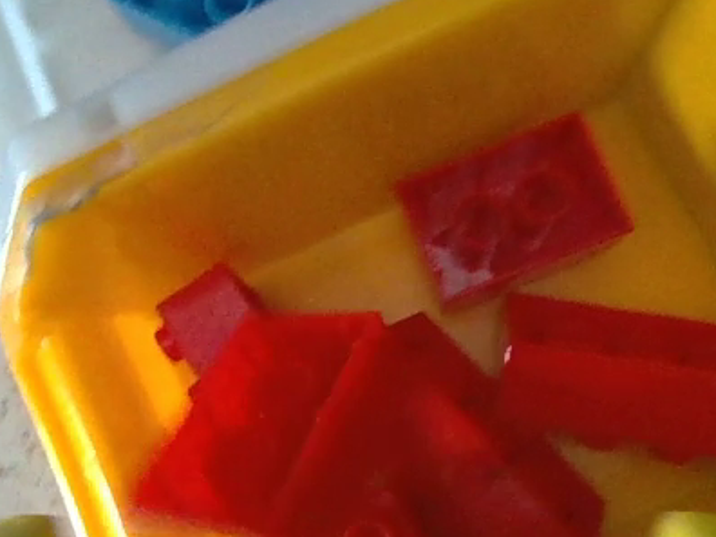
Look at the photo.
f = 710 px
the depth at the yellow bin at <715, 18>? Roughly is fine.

5 inches

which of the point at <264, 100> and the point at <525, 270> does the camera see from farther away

The point at <525, 270>

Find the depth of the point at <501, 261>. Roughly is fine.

7 inches

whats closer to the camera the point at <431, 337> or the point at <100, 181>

The point at <100, 181>

